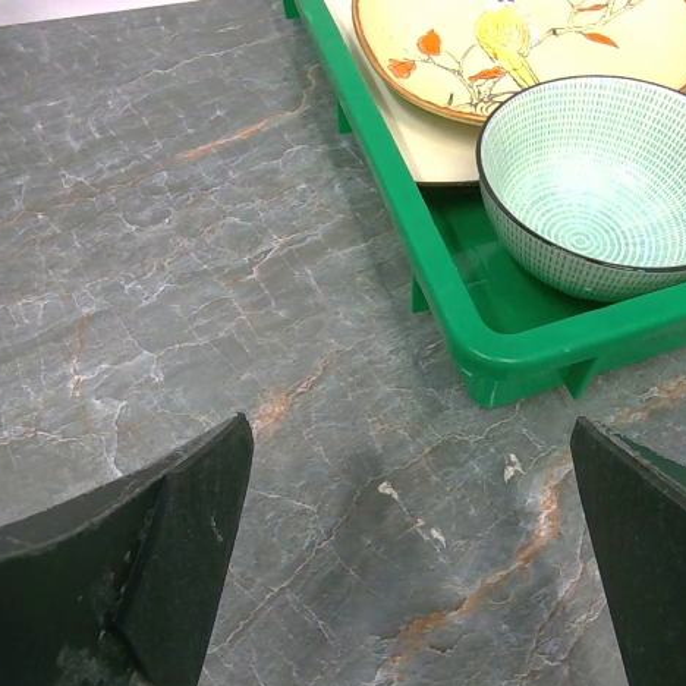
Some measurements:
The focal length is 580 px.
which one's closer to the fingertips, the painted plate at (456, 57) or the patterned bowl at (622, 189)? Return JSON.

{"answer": "patterned bowl"}

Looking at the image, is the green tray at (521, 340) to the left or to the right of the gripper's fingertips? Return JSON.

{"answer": "right"}

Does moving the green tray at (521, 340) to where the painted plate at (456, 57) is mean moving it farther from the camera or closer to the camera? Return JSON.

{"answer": "farther"}

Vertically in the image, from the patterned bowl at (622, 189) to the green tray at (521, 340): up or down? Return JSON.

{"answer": "down"}

